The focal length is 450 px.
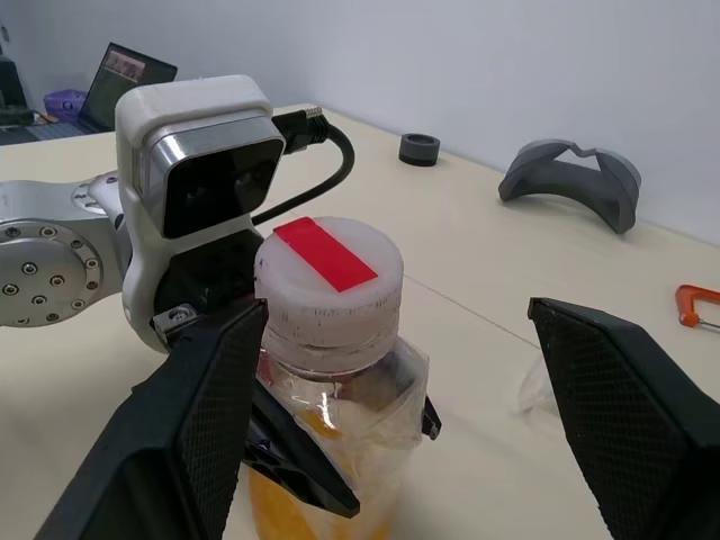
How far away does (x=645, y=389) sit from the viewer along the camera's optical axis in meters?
0.065

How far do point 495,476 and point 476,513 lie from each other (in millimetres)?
30

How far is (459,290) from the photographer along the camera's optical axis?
0.428 m

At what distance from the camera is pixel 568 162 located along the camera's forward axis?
61.2cm

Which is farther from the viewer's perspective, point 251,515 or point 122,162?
point 251,515

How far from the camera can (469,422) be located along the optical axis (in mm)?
296

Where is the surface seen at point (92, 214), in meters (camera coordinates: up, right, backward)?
(0.027, -0.124, -0.208)

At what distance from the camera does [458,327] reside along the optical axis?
38.1 cm

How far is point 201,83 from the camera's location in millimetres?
141

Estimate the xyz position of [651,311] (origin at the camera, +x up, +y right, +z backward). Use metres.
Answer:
(-0.039, 0.295, -0.435)

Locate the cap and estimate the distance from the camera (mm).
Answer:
(327, 285), 118 mm

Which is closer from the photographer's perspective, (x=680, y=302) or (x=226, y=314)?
(x=226, y=314)

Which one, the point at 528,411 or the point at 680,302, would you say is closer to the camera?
the point at 528,411

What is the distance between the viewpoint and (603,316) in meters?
0.083

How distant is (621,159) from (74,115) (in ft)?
3.909

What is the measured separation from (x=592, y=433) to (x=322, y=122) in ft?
0.504

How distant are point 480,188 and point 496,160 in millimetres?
103

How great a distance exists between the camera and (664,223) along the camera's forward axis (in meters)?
0.600
